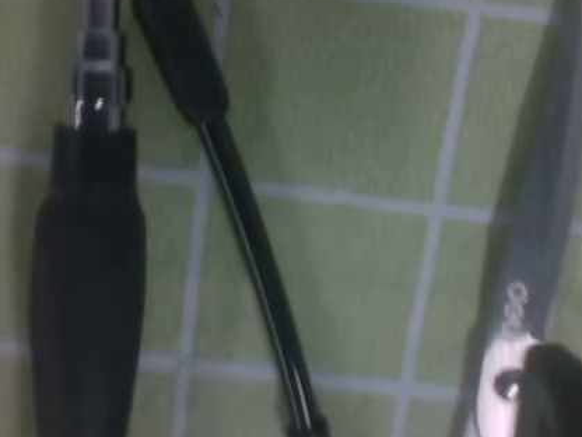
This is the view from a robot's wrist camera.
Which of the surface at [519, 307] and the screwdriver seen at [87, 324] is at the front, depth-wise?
screwdriver seen at [87, 324]
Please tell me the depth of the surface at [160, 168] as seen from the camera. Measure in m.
0.187
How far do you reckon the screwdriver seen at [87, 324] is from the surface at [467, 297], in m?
0.085
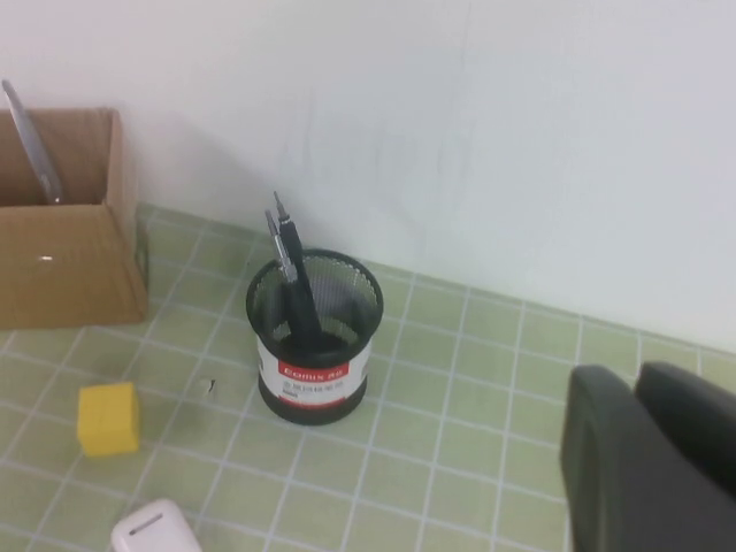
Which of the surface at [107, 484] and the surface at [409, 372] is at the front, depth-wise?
surface at [107, 484]
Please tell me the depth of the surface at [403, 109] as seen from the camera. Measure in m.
0.536
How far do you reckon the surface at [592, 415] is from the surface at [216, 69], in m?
0.516
